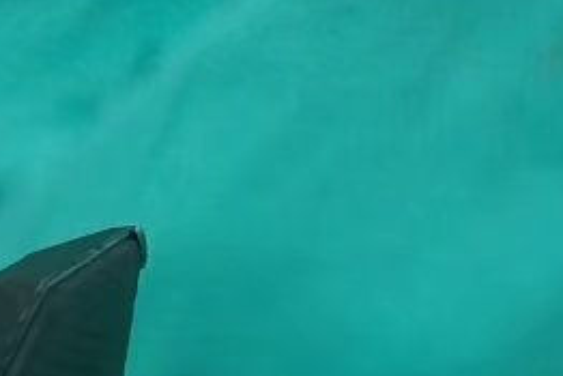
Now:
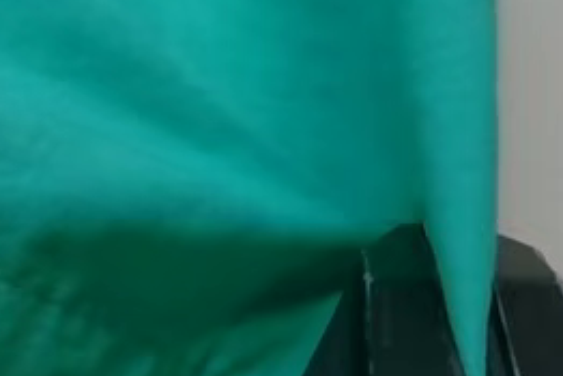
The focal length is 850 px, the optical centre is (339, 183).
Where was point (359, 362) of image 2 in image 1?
on the gripper
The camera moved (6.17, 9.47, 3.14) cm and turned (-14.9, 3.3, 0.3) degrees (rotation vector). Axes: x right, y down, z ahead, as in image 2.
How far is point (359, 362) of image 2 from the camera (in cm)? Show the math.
In image 1: it moves with the camera, so can't triangulate
Estimated depth: about 6.8 cm
